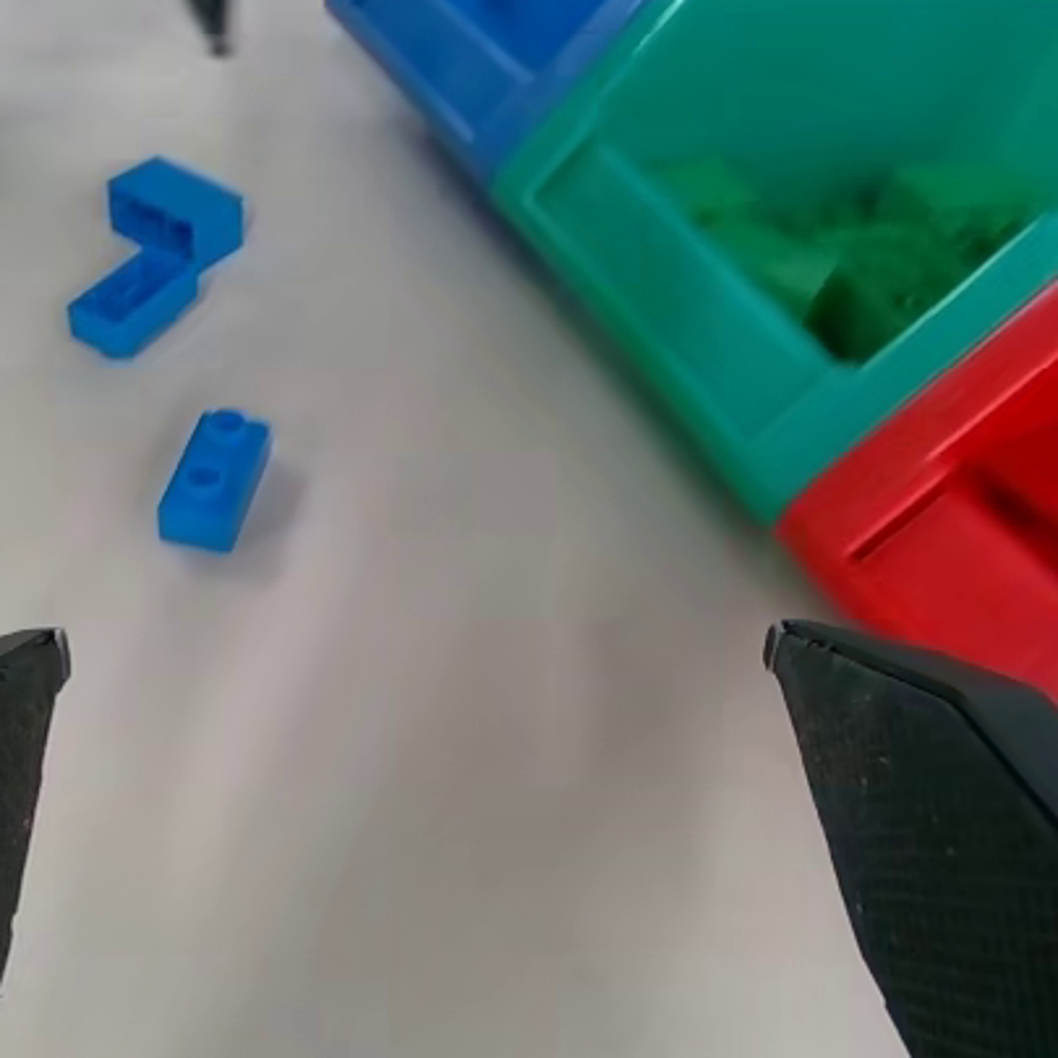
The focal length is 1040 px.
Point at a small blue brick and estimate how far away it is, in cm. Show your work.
Pixel: (212, 487)
Edge pixels: (179, 467), (252, 495)
Size in pixels = √((252 - 179)² + (495 - 467)²) = 78 px
Physical size ≈ 1.6 cm
Depth = focal length × physical size / size in pixels = 1040 × 1.6 / 78 = 21.3 cm
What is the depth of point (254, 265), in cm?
28.5
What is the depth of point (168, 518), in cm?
20.7
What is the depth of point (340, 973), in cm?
16.0
